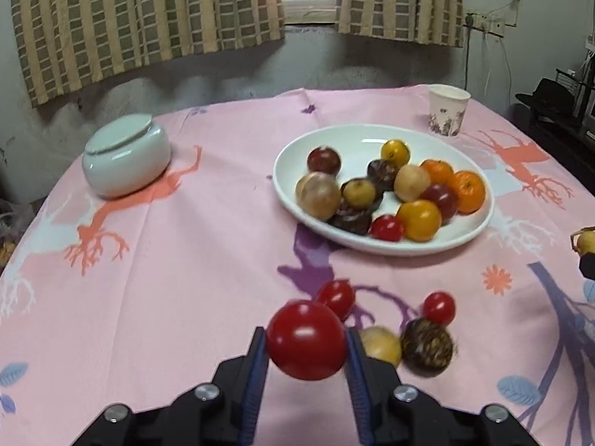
### To retreat from the white jar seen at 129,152, should a gripper at the image's centre head left or right in the picture?
Right

### From the camera's view, which of the two is not the leftmost: the white jar or the red tomato seen at 306,341?
The red tomato

### When sorting by increasing size, is it an error if the white jar comes later than the red tomato seen at 306,341?
No

### Is it false that the red tomato seen at 306,341 is bigger than the white jar in real life?
Yes

